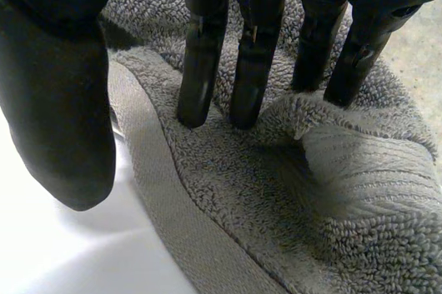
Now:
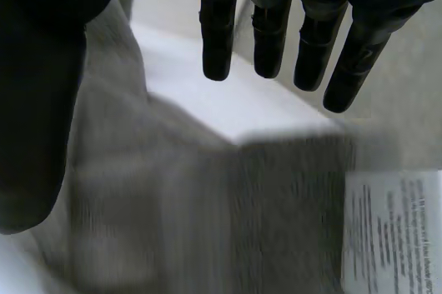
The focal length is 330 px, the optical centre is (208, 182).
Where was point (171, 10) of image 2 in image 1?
out of view
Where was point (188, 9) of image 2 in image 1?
out of view
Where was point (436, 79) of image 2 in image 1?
out of view
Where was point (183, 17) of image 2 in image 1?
out of view
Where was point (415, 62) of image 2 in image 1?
out of view
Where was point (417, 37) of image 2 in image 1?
out of view
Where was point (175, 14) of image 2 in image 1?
out of view
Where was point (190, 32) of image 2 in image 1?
out of view
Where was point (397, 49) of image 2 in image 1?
out of view
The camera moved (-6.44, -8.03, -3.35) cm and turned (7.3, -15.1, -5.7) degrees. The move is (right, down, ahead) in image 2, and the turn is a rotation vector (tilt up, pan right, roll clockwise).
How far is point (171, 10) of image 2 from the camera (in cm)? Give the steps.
In image 1: out of view, so can't triangulate
Depth by eye: about 79.7 cm
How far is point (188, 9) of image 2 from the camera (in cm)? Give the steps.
In image 1: out of view, so can't triangulate
Depth by eye: about 81.7 cm
